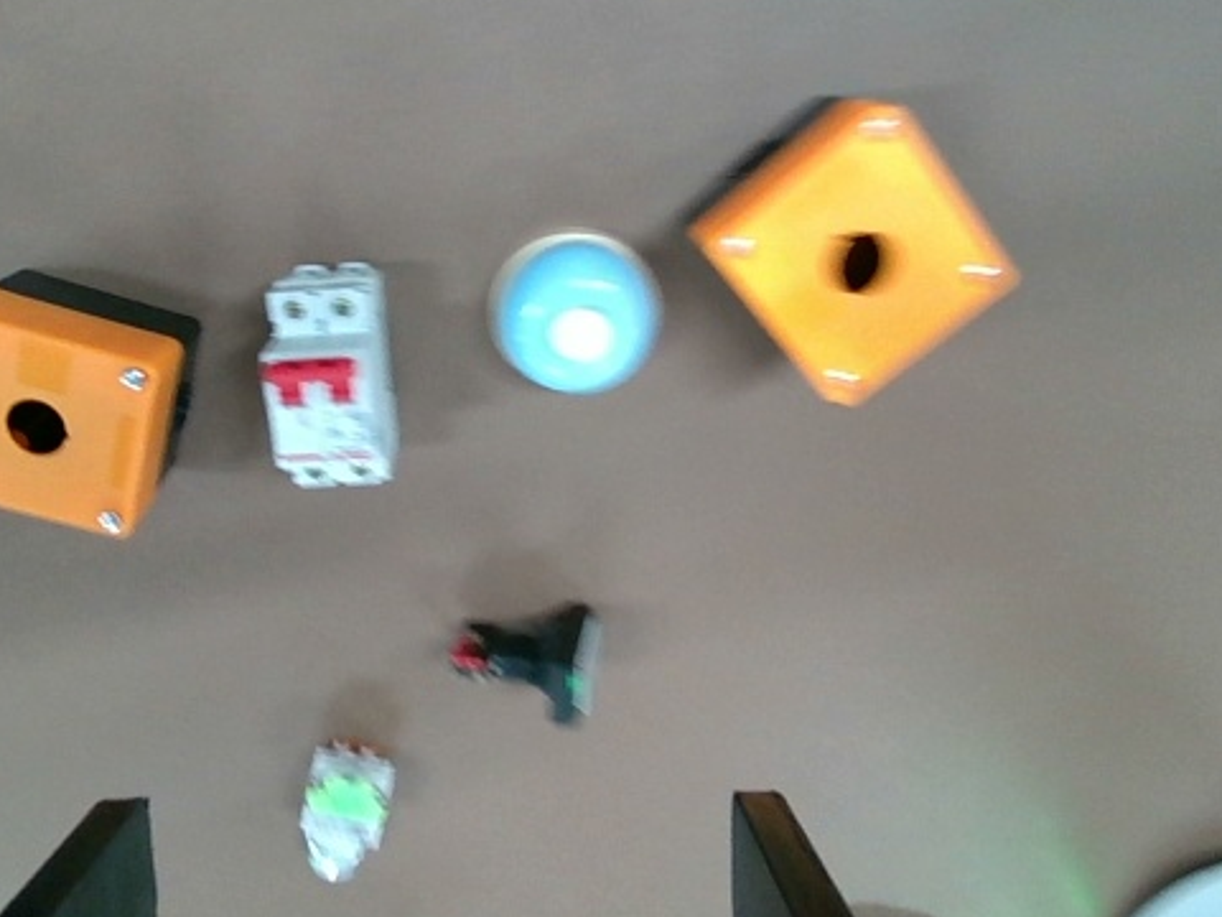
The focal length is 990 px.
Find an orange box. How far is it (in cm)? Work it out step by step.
Position in the image: (854, 245)
Edges: (779, 146), (930, 348)
Apparent size = sqrt((930 - 779)**2 + (348 - 146)**2) = 252 px
True size ~ 8.8 cm
Depth = focal length * true size / apparent size = 990 * 8.8 / 252 = 34.6 cm
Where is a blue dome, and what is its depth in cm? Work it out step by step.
Position in the image: (571, 299)
Edges: (492, 313), (660, 313)
Apparent size = 660 - 492 = 168 px
True size ~ 6.5 cm
Depth = focal length * true size / apparent size = 990 * 6.5 / 168 = 38.3 cm
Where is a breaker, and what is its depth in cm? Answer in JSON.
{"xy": [324, 362], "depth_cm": 34.3}
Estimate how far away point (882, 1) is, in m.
0.359
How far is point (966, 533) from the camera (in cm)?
44.8
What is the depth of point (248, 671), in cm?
47.2
